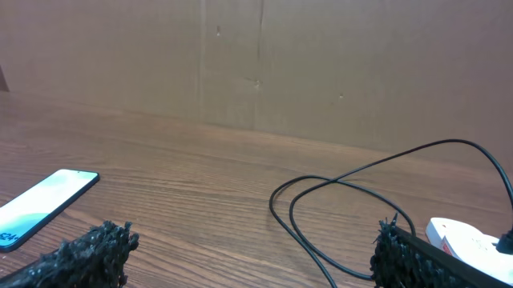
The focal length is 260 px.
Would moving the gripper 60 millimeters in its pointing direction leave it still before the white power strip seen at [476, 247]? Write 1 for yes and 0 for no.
1
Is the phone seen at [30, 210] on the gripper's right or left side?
left
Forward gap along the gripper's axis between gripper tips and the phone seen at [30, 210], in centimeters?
20
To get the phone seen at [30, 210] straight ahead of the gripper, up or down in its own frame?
down
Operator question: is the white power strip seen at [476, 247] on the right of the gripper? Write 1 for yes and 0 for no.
1
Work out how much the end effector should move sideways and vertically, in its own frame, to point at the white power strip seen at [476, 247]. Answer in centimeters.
23 right; 14 down
